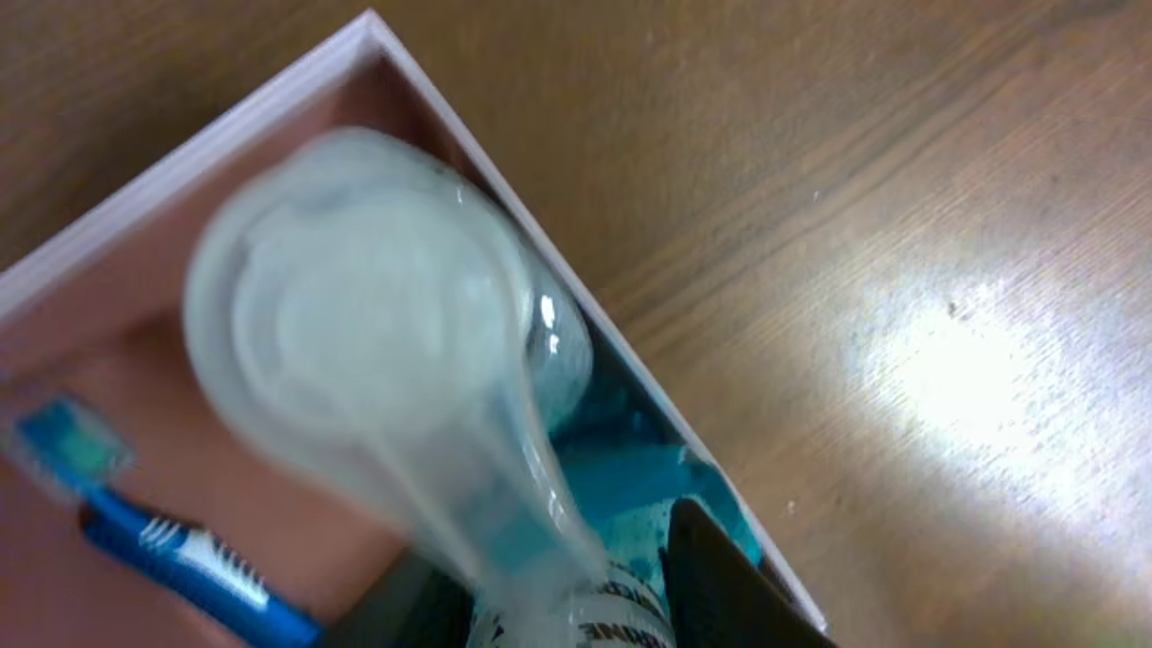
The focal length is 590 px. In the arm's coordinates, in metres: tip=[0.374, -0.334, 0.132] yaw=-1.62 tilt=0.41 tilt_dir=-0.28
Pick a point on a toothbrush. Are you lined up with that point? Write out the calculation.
Toothbrush: at (62, 441)
Going straight down, the gripper lands at: (571, 531)
Offset right in the picture ≈ -0.168 m
Offset up in the picture ≈ -0.015 m, after correcting for the viewing angle (in raw pixels, the point is above the landing spot)
Picture right, in the arm's axes = (cos(yaw), sin(yaw)) = (cos(-1.62), sin(-1.62)) = (-0.049, -0.999)
Picture up, in the arm's axes = (-sin(yaw), cos(yaw)) = (0.999, -0.049)
Move = offset right × picture right + offset up × picture up = -0.168 × (-0.049, -0.999) + (-0.015) × (0.999, -0.049) = (-0.007, 0.169) m
New position = tip + move = (0.374, -0.334) + (-0.007, 0.169) = (0.367, -0.165) m
Length of the move = √((-0.007)² + 0.169²) = 0.169 m
Lined up (within 0.02 m)? 0.169 ≥ 0.02, so no
